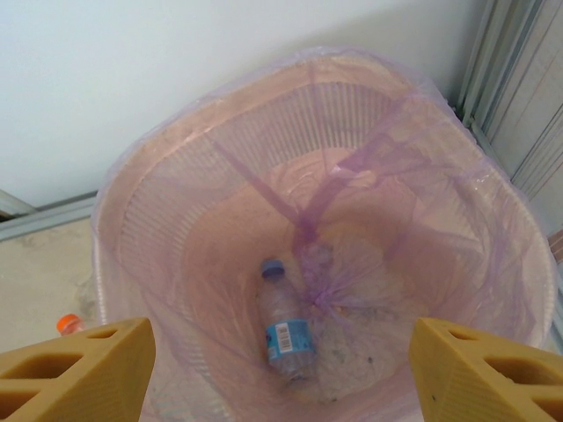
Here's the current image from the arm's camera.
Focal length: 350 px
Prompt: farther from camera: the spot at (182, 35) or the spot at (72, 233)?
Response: the spot at (72, 233)

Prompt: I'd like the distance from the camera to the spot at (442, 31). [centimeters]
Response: about 51.6 cm

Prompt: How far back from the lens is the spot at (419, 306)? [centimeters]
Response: about 40.4 cm

